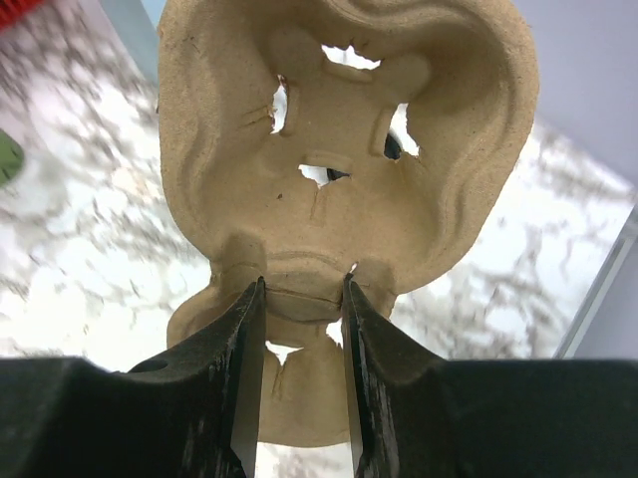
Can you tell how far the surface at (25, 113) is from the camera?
50.7 cm or so.
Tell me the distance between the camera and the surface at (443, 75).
That's 12.1 cm.
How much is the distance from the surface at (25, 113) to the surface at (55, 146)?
Approximately 6.4 cm.
